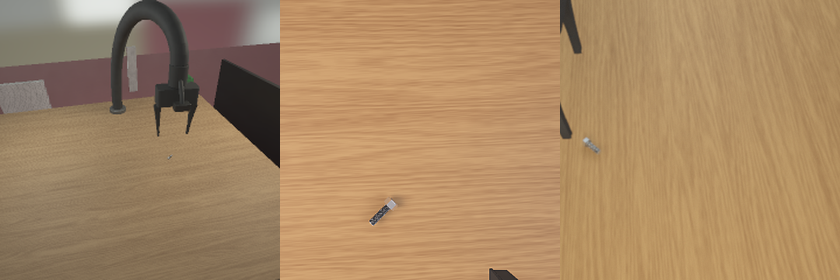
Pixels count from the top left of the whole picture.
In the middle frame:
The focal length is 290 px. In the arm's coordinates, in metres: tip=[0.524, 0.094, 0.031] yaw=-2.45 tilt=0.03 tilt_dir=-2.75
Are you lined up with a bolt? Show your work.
Bolt: at (383, 210)
Going straight down, the gripper lands at: (375, 213)
Error right in the picture ≈ 0.006 m
Error up in the picture ≈ 0.004 m
Picture right, in the arm's axes = (cos(yaw), sin(yaw)) = (cos(-2.45), sin(-2.45)) = (-0.770, -0.638)
Picture up, in the arm's axes = (-sin(yaw), cos(yaw)) = (0.638, -0.770)
Move = error right × picture right + error up × picture up = 0.006 × (-0.770, -0.638) + 0.004 × (0.638, -0.770) = (-0.002, -0.007) m
New position = tip + move = (0.524, 0.094) + (-0.002, -0.007) = (0.522, 0.087) m
Distance to move = √((-0.002)² + (-0.007)²) = 0.007 m
Lined up (within 0.02 m)? 0.007 < 0.02, so yes
